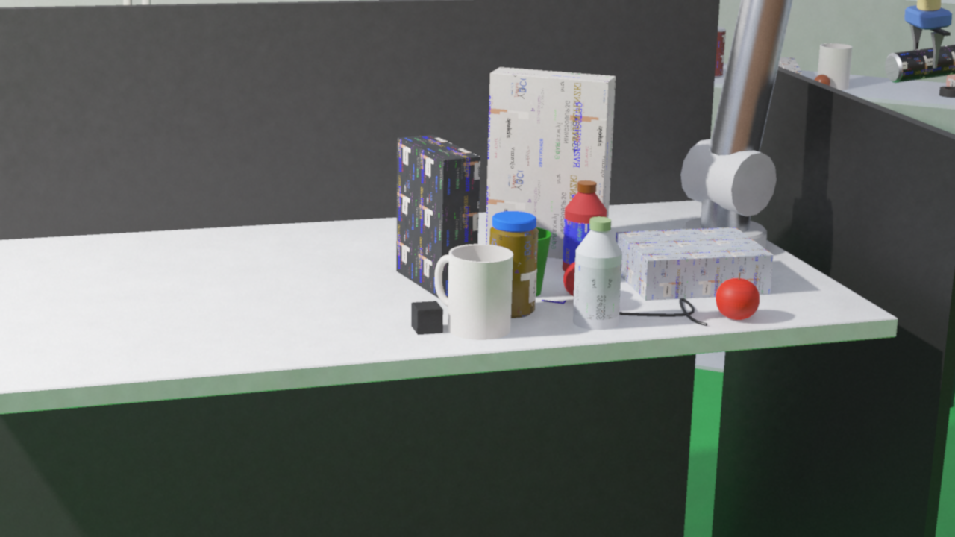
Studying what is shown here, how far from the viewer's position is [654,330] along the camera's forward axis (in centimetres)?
236.6

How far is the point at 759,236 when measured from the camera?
8.935 ft

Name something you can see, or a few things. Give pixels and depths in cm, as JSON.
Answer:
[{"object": "mug", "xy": [477, 291], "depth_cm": 228.7}, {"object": "box", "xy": [548, 144], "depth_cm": 264.0}]

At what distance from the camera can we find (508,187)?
8.789 feet

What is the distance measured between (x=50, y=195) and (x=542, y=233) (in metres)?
0.813

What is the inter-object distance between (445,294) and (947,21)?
3.551 feet

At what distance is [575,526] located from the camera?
3.187 meters

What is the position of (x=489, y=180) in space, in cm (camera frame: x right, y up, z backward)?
(2.0, 14.1, -268.4)

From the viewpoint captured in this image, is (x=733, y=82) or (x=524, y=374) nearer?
(x=733, y=82)

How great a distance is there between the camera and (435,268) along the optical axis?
2.473m

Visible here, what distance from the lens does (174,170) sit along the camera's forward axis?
2760 mm

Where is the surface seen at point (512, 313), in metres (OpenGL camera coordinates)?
(0.049, -0.064, -2.390)

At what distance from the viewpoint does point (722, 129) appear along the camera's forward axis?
2.701 m

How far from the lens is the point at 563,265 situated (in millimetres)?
2624

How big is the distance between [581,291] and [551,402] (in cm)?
77.1

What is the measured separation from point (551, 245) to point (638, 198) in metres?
0.392

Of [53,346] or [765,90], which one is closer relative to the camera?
[53,346]

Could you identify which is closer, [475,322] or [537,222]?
[475,322]
